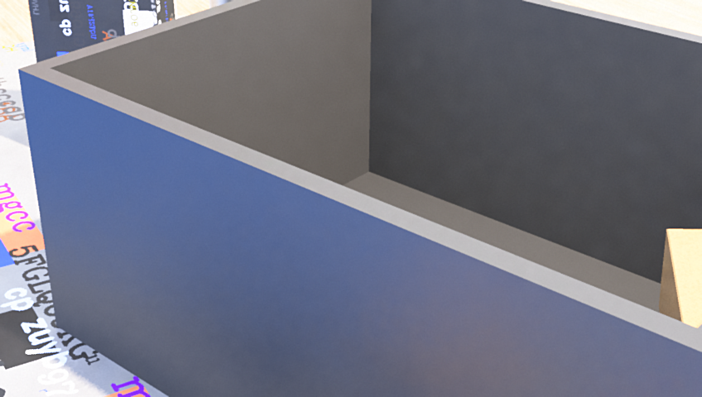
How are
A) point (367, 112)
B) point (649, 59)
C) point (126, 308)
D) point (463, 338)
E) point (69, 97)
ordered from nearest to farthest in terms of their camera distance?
point (463, 338)
point (69, 97)
point (126, 308)
point (649, 59)
point (367, 112)

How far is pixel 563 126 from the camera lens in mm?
713

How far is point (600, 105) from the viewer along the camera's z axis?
2.257ft

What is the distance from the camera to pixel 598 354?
389mm

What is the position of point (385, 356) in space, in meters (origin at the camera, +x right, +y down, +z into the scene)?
(0.015, 0.069, 0.468)

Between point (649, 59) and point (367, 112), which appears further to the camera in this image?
point (367, 112)

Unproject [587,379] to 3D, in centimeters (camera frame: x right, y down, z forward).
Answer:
(8.7, 6.7, 39.6)

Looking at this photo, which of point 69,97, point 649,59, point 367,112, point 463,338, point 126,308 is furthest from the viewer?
point 367,112

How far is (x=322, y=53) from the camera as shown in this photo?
2.496ft

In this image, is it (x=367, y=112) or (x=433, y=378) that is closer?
(x=433, y=378)

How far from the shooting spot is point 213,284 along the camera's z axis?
1.757 feet

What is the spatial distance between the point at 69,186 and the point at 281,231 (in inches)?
6.59

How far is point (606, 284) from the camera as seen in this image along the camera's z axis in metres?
0.706

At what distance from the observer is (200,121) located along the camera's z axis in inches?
27.12

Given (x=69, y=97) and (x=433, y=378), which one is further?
(x=69, y=97)

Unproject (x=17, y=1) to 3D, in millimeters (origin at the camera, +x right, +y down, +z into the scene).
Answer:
(-1027, -609, 3306)

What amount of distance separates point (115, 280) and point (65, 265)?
4.8cm

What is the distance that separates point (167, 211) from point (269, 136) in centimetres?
21.5

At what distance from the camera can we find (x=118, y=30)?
82.1 cm

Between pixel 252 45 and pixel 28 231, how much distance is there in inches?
8.60

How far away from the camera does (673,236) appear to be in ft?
2.019

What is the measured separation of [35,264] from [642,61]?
1.380 feet

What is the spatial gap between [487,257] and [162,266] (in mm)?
212
